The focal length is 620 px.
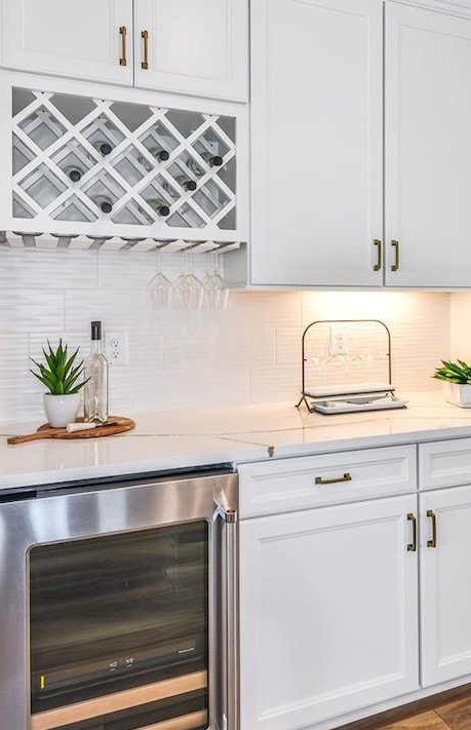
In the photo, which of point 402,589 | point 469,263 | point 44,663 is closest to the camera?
point 44,663

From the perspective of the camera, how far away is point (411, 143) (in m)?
2.25

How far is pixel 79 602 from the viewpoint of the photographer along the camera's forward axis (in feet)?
5.34

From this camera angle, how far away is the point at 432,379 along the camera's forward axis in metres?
2.79

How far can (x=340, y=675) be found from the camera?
1.90m

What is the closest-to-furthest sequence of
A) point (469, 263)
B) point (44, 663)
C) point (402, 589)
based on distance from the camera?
1. point (44, 663)
2. point (402, 589)
3. point (469, 263)

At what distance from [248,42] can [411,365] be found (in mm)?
1497

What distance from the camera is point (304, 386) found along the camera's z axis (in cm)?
253

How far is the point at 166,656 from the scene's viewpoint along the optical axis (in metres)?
1.72

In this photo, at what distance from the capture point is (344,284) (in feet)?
7.13

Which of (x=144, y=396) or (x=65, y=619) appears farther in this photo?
(x=144, y=396)

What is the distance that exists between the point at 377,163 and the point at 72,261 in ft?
3.73

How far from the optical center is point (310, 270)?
2.12 m

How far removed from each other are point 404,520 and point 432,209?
1146 mm

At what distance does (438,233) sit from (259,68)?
91cm

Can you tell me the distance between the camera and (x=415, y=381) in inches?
108

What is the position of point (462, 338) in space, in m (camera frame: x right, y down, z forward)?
(1.02, -0.12, 2.75)

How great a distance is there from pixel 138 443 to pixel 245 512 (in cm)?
37

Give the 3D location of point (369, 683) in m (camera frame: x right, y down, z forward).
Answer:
(0.41, 0.97, 1.95)

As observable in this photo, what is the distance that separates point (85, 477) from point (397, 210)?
145cm

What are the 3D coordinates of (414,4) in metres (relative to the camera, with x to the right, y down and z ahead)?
(0.66, -1.34, 2.21)

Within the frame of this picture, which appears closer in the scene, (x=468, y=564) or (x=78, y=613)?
(x=78, y=613)

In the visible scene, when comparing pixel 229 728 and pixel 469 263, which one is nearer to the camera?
pixel 229 728
